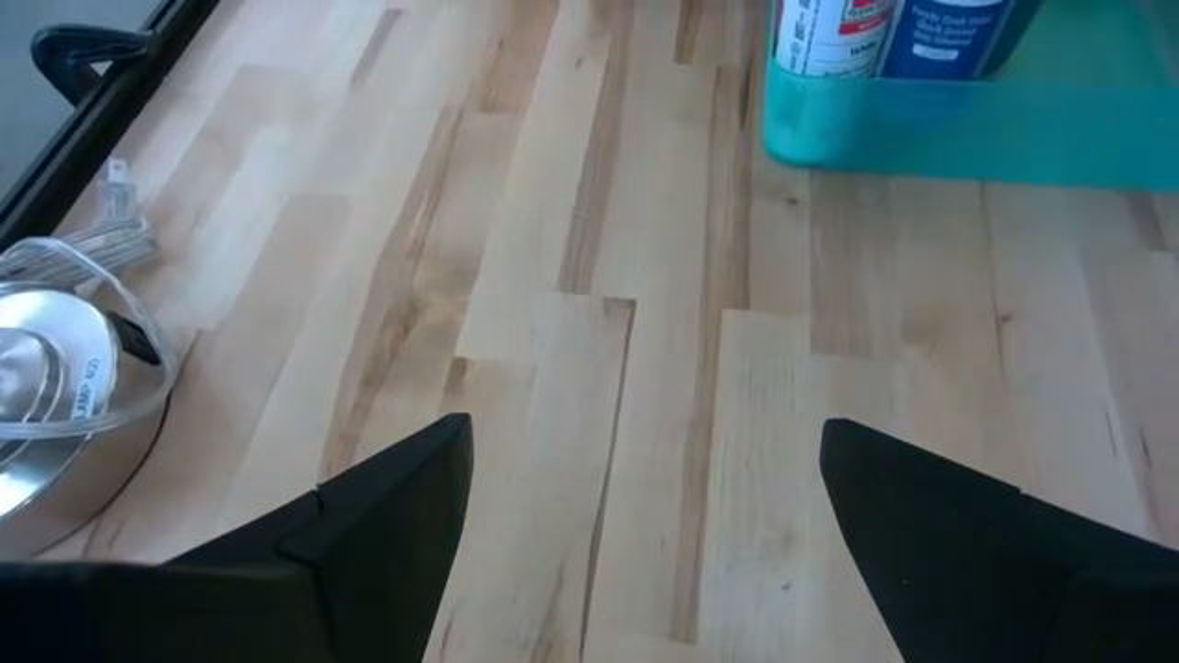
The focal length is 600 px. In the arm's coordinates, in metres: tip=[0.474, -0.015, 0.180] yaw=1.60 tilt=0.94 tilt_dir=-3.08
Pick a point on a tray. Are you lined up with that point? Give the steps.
Tray: at (958, 129)
Spot straight below the gripper: (639, 601)
Gap right in the picture ≈ 0.169 m
Gap up in the picture ≈ 0.210 m
Picture right, in the arm's axes = (cos(yaw), sin(yaw)) = (cos(1.60), sin(1.60)) = (-0.029, 1.000)
Picture up, in the arm's axes = (-sin(yaw), cos(yaw)) = (-1.000, -0.029)
Move = gap right × picture right + gap up × picture up = 0.169 × (-0.029, 1.000) + 0.210 × (-1.000, -0.029) = (-0.215, 0.163) m
New position = tip + move = (0.474, -0.015) + (-0.215, 0.163) = (0.259, 0.148) m
Length of the move = √((-0.215)² + 0.163²) = 0.270 m
Lined up (within 0.02 m)? 0.270 ≥ 0.02, so no
